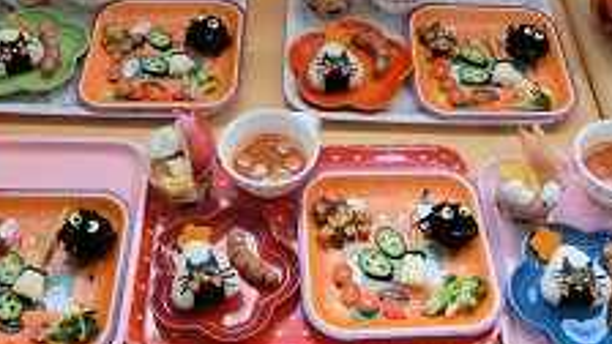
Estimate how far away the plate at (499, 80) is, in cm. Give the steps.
Edge pixels: (412, 68), (570, 68)
True size: about 20.5 cm
Apparent size = 570 - 412 = 158 px
Focal length: about 790 px
Depth = focal length * true size / apparent size = 790 * 20.5 / 158 = 102.5 cm
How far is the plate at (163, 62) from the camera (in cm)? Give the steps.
Edge pixels: (83, 60), (242, 60)
True size: about 20.5 cm
Apparent size = 242 - 83 = 159 px
Depth = focal length * true size / apparent size = 790 * 20.5 / 159 = 101.9 cm
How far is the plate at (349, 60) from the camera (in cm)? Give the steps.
Edge pixels: (289, 64), (412, 64)
True size: about 15.7 cm
Apparent size = 412 - 289 = 123 px
Depth = focal length * true size / apparent size = 790 * 15.7 / 123 = 100.8 cm
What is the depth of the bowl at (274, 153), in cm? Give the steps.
Edge pixels: (216, 152), (319, 152)
True size: about 11.5 cm
Apparent size = 319 - 216 = 103 px
Depth = focal length * true size / apparent size = 790 * 11.5 / 103 = 88.2 cm
